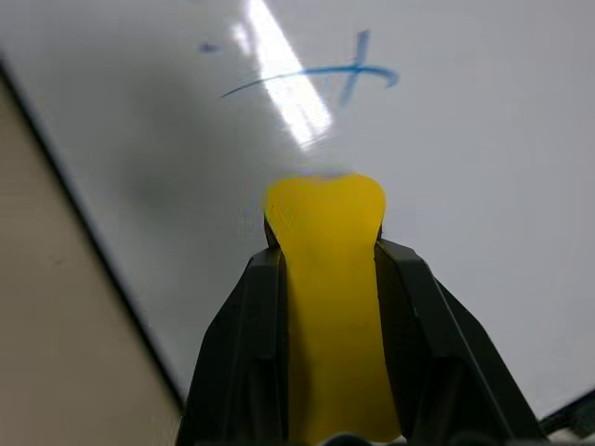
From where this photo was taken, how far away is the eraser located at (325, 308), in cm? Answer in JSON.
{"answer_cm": 8.8}
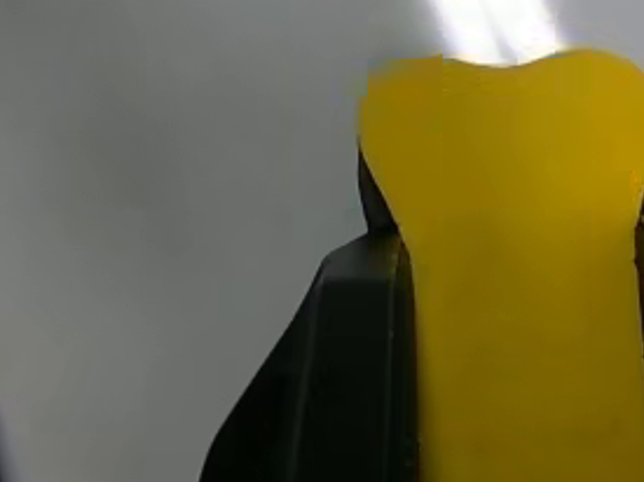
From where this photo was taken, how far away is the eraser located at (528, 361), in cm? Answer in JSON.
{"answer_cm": 8.4}
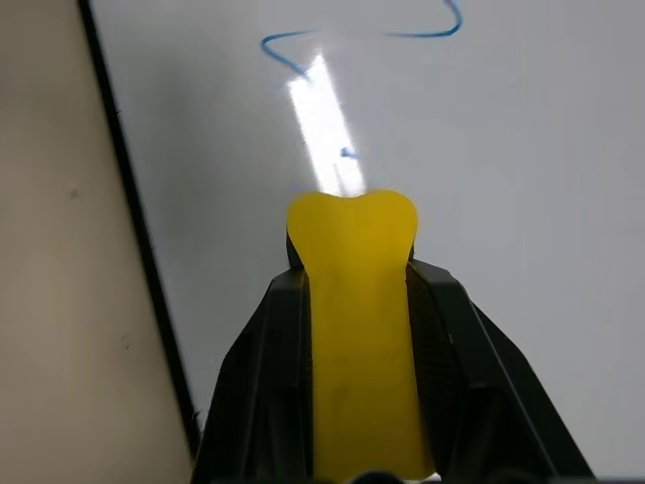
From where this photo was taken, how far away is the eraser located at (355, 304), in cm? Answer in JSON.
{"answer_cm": 8.8}
